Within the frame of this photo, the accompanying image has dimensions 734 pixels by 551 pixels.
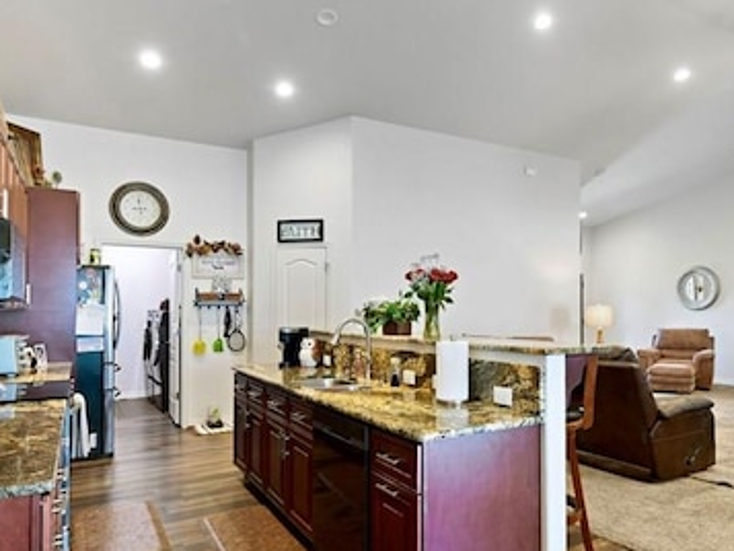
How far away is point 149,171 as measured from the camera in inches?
251

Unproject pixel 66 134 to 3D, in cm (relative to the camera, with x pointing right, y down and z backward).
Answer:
(-303, -139, -606)

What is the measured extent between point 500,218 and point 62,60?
15.8 feet

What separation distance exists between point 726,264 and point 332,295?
287 inches

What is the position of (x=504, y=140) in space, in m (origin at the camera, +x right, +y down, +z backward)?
(1.71, -1.62, -7.02)

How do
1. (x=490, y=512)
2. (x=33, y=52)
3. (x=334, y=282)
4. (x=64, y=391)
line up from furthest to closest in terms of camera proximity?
(x=334, y=282), (x=33, y=52), (x=64, y=391), (x=490, y=512)

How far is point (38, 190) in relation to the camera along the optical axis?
4541mm

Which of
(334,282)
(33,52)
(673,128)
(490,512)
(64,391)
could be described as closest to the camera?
(490,512)

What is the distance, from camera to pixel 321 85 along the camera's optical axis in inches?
218

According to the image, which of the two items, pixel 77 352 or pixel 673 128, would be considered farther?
pixel 673 128

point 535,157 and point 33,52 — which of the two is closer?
point 33,52

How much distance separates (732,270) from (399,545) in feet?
30.9

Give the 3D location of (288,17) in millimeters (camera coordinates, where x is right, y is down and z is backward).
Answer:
(-587, -1964, -4621)

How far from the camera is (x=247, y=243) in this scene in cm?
675

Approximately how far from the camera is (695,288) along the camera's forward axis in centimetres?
972

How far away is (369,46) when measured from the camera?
5.03 m

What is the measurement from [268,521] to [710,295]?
9.03 metres

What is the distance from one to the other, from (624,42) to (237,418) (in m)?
4.80

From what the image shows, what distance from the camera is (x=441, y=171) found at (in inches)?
261

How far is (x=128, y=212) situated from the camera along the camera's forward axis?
6.23 meters

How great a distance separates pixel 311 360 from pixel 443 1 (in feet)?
9.74

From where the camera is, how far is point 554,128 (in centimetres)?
682

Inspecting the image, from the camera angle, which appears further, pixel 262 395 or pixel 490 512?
pixel 262 395
